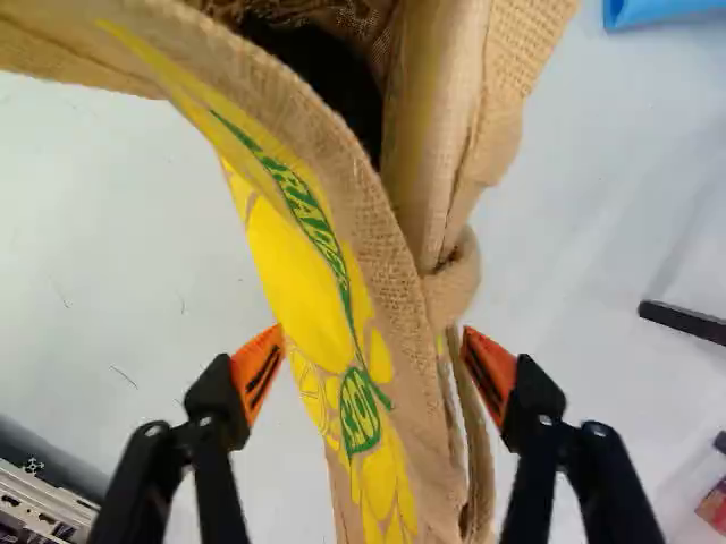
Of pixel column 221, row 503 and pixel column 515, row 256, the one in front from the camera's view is pixel column 221, row 503.
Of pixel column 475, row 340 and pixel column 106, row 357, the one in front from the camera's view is pixel column 475, row 340.
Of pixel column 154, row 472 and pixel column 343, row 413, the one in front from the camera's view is pixel column 154, row 472.
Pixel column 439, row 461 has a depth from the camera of 11.2 cm.
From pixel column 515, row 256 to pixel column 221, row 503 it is 42.8 cm.
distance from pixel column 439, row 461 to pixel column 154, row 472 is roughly 10.9 cm
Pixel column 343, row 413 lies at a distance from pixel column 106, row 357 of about 35.5 cm.
